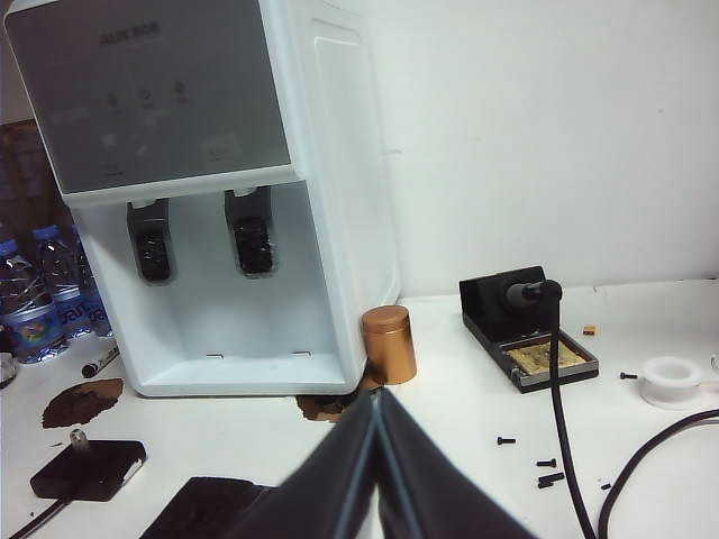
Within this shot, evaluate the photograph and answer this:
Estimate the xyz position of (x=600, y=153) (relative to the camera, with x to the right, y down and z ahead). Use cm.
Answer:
(26.5, -13.0, 58.1)

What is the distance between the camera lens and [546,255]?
25.04 inches

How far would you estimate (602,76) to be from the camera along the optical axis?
0.554 meters

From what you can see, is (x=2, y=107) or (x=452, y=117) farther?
(x=2, y=107)

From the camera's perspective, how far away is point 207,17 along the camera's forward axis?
1.198 feet

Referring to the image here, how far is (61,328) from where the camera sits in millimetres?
724

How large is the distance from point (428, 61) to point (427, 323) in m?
0.303

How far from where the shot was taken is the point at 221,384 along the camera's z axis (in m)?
0.515

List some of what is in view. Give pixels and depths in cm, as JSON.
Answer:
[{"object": "black sponge", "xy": [208, 508], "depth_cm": 34.8}]

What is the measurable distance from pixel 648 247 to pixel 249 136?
48.1cm

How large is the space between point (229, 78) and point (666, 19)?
448 mm

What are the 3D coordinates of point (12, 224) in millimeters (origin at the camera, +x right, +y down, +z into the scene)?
(-1283, -160, 1862)

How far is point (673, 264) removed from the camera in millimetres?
608

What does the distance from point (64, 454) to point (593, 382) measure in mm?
459

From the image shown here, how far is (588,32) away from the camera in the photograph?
54.2 centimetres

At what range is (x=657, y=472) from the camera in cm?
34.6

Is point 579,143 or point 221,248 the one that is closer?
point 221,248

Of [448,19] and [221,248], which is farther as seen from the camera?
[448,19]
